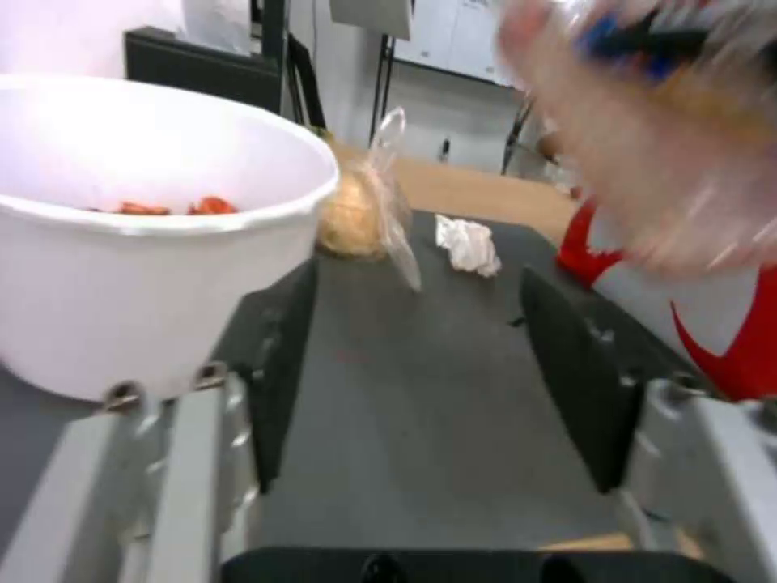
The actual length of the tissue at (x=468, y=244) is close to 6 cm.
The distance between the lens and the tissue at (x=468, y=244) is 42 cm.
